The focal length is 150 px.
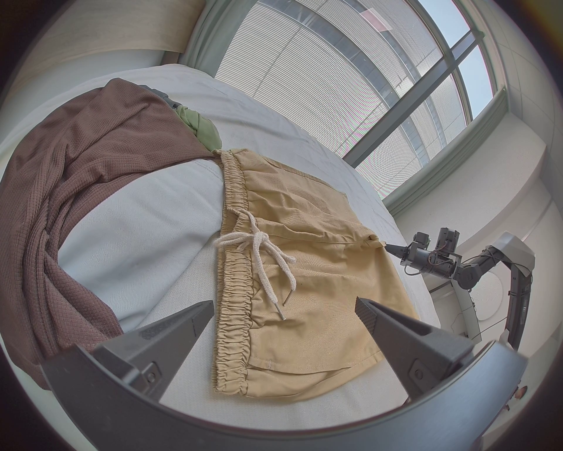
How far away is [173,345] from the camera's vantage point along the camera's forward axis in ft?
0.156

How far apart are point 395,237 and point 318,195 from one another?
700 millimetres

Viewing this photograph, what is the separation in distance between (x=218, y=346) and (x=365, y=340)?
240mm

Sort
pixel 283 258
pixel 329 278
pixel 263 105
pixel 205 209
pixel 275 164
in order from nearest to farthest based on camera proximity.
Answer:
pixel 205 209 → pixel 283 258 → pixel 329 278 → pixel 275 164 → pixel 263 105

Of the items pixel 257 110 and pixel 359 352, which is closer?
pixel 359 352

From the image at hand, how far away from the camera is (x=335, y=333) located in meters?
0.180

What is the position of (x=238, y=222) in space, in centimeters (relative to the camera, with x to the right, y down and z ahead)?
(-4.8, -0.4, 16.8)

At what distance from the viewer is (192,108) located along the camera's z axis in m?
0.290

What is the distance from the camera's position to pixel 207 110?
32.5cm

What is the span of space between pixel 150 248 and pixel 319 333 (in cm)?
21.0

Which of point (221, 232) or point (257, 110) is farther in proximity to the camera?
point (257, 110)

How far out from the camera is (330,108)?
0.973 metres

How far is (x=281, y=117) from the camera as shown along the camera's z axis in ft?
2.644

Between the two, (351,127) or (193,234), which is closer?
(193,234)

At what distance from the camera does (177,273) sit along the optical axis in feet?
0.401

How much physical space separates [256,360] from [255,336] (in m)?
0.023

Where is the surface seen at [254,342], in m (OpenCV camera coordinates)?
(-0.024, 0.107, 0.117)

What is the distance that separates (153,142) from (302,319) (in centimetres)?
28.3

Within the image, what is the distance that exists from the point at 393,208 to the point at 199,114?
2026 mm

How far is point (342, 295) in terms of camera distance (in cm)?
22.6

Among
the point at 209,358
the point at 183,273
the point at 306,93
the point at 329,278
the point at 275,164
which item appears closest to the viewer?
the point at 209,358

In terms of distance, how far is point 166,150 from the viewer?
14.3cm

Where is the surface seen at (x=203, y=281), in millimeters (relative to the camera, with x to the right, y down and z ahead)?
(-80, 57, 141)
